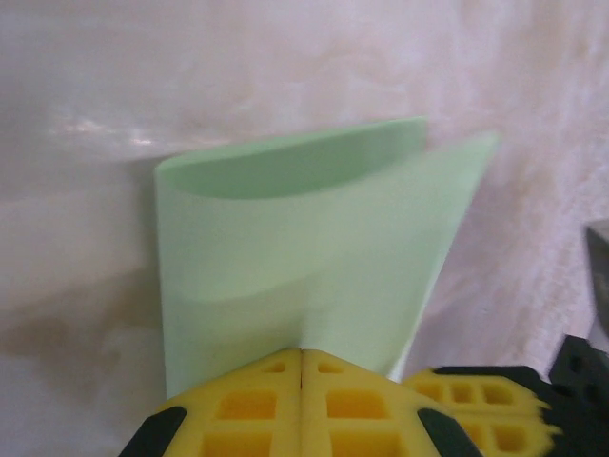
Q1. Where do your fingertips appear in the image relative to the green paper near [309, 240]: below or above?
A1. The fingertips appear below the green paper near [309, 240] in the image.

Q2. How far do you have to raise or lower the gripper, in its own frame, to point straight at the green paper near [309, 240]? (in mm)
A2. You'd move 30mm up.

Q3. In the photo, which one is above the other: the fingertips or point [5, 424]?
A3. The fingertips appear above point [5, 424] in the photo.

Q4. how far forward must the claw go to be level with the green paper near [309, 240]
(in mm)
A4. 11mm or so.

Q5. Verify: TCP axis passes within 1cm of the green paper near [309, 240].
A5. no

